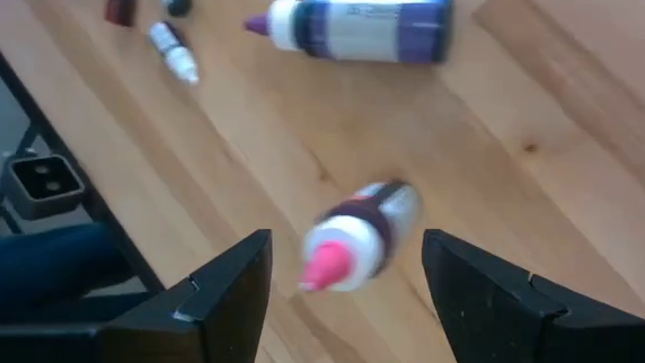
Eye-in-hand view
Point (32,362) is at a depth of 0.033m.
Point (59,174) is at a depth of 0.317m.
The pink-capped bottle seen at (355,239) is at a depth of 0.135m.
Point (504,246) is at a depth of 0.205m.
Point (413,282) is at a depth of 0.229m.
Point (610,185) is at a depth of 0.182m.
